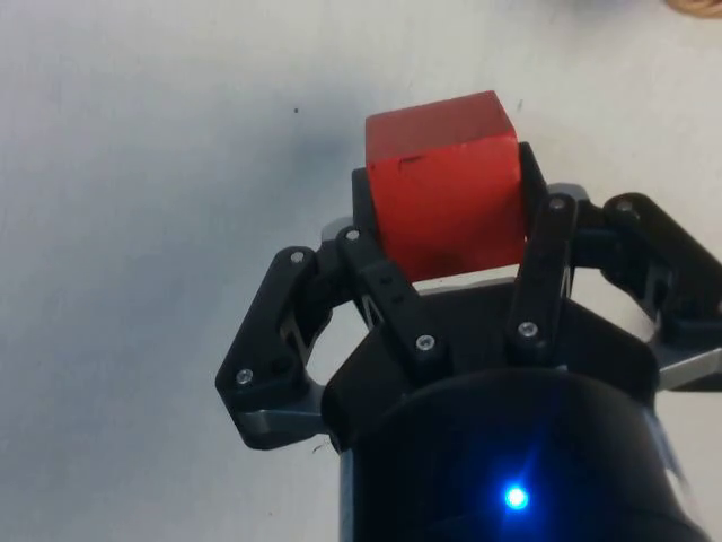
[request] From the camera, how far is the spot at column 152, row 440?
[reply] It's 446 mm away.
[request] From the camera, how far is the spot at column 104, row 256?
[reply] It's 381 mm away.
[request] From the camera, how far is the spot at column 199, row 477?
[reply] It's 464 mm away.
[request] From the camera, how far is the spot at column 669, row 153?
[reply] It's 373 mm away.
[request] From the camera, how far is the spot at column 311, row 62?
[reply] It's 338 mm away.
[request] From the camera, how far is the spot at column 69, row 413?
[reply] It's 431 mm away.
